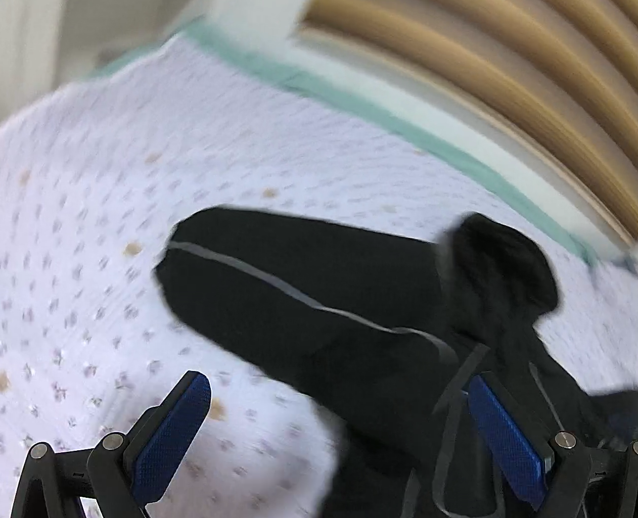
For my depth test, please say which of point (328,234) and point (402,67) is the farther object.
point (402,67)
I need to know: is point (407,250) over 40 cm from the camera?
no
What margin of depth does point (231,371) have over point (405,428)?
~7.5 cm
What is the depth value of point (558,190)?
~74.7 cm
